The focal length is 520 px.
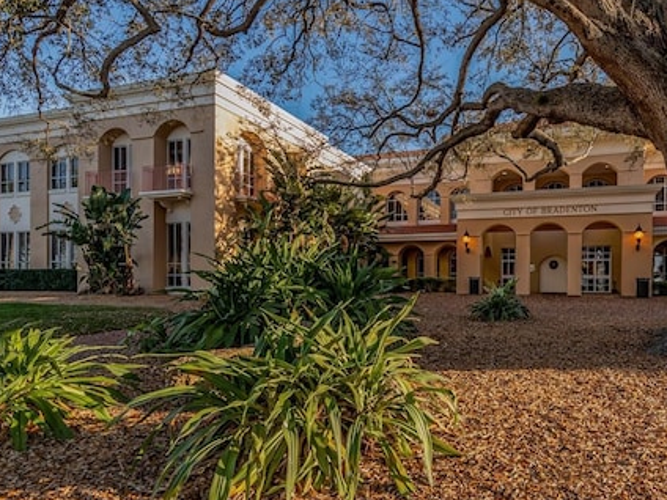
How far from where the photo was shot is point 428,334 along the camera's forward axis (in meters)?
8.17

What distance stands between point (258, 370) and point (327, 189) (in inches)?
618

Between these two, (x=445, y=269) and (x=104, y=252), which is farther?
(x=445, y=269)

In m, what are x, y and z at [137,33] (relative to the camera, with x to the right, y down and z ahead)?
(-2.86, -3.17, 8.00)

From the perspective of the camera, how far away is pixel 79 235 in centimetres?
1895

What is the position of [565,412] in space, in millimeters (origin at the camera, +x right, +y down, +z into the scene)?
(1794, 1260, 3831)

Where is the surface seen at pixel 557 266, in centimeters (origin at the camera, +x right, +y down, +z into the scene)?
(1020, 77, 2287)

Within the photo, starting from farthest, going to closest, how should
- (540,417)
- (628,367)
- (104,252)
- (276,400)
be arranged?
(104,252)
(628,367)
(540,417)
(276,400)

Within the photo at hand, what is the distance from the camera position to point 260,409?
3.05m

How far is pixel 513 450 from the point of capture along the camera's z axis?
316 centimetres

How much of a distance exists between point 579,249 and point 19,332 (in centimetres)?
1906

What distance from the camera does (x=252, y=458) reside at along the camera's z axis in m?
2.73

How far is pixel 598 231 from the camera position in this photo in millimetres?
22274

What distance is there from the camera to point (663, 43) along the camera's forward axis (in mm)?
6072

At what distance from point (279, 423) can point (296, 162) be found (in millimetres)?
14288

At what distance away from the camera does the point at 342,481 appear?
106 inches

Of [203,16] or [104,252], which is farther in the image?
[104,252]

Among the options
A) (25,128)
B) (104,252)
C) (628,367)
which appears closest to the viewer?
(628,367)

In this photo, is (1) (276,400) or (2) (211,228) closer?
(1) (276,400)

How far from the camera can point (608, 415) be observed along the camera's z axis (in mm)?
3731

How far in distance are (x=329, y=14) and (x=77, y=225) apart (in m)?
13.0

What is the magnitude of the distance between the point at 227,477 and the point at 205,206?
17.9 meters

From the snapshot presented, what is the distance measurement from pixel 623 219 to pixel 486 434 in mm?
17602
